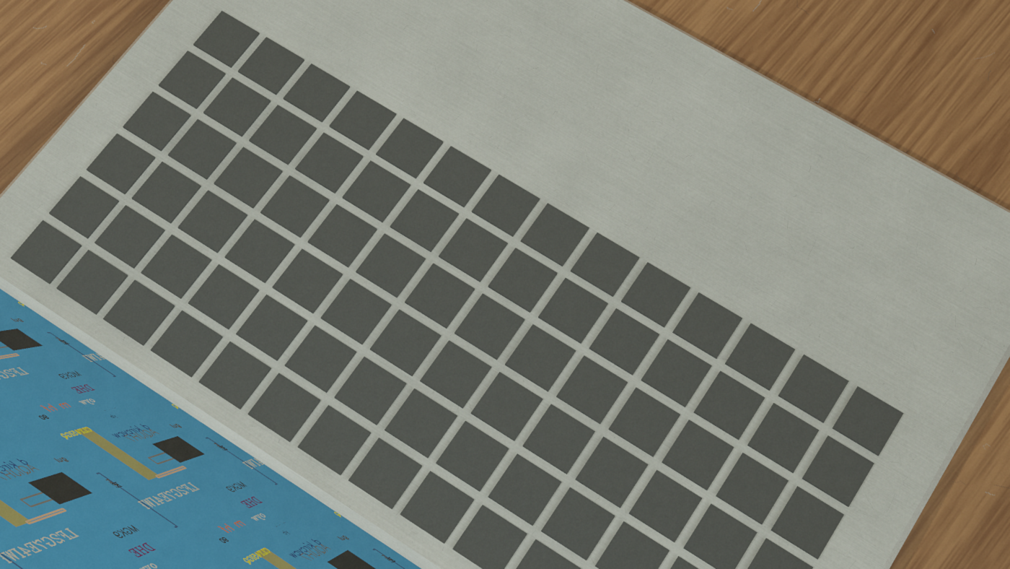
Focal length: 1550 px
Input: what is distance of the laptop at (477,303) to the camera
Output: The depth is 490 millimetres.
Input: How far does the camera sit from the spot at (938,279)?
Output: About 494 millimetres from the camera.
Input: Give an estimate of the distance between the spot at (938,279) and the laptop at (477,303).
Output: My estimate is 147 millimetres.
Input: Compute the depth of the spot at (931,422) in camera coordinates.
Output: About 475 millimetres.
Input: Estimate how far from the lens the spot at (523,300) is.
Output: The camera is 490 millimetres from the spot at (523,300).
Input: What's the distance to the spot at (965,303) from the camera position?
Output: It's roughly 491 millimetres from the lens.
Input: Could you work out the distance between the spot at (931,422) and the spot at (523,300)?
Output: Straight line: 131 millimetres.
